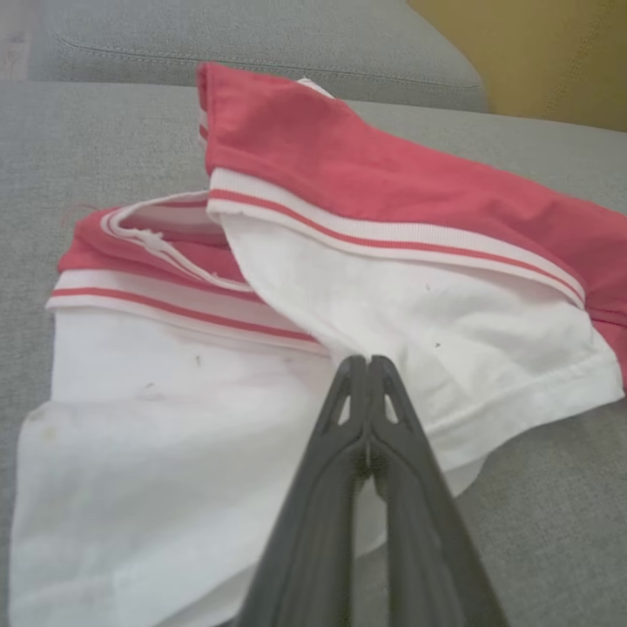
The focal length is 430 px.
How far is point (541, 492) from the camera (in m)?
0.151
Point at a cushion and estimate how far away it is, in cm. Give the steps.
Position in the image: (362, 46)
Opposite edges: (42, 27), (463, 57)
Size in pixels = sqrt((463 - 42)^2 + (57 - 27)^2) = 422 px
Physical size ≈ 51.7 cm
Distance from the camera = focal length * physical size / size in pixels = 430 * 51.7 / 422 = 52.7 cm
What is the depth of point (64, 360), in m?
0.136
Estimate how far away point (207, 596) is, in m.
0.106
